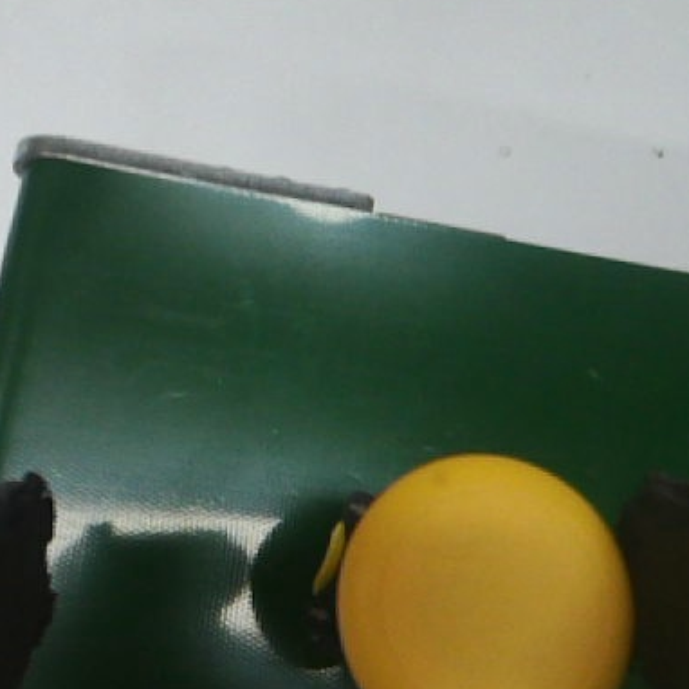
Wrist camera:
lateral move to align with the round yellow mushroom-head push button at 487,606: 18 mm right
